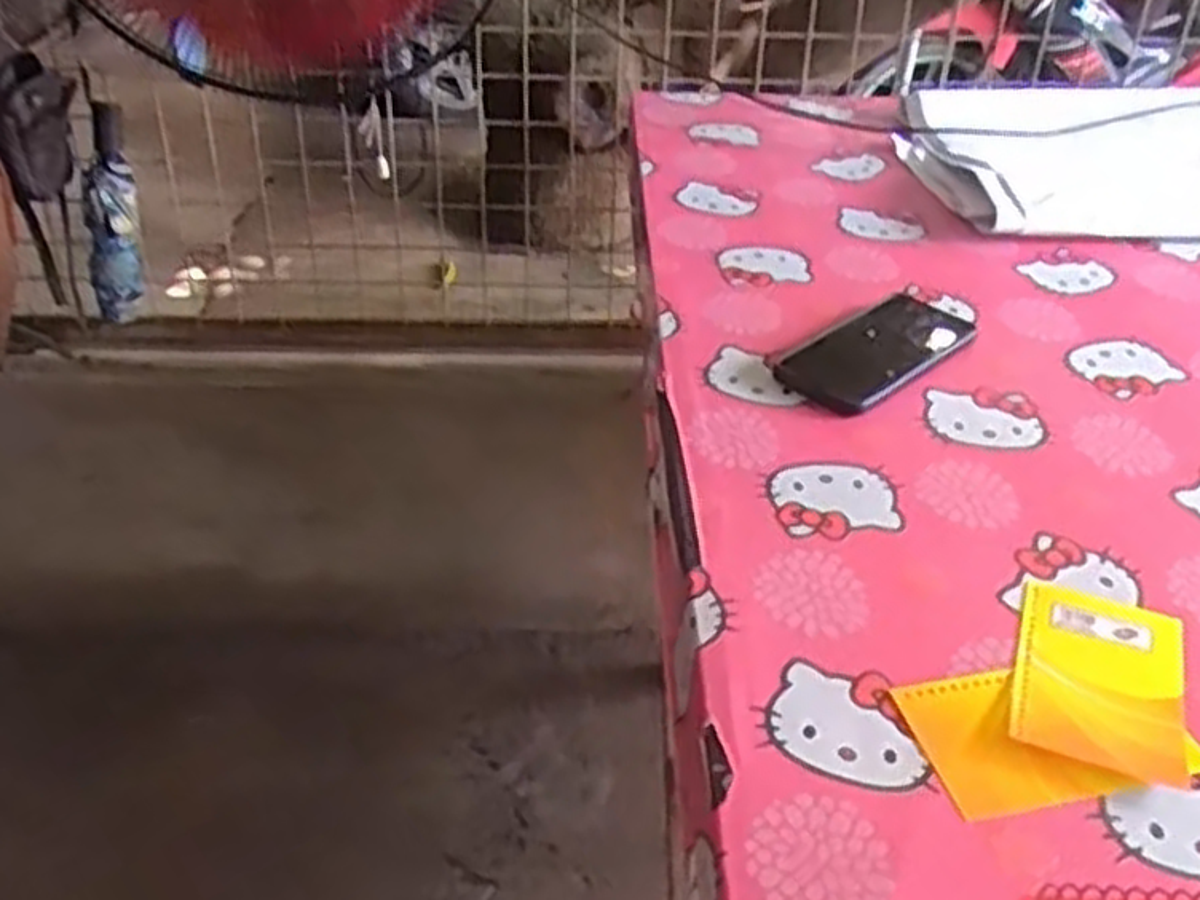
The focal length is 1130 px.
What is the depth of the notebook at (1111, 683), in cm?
57.9
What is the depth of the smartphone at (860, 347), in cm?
83.7
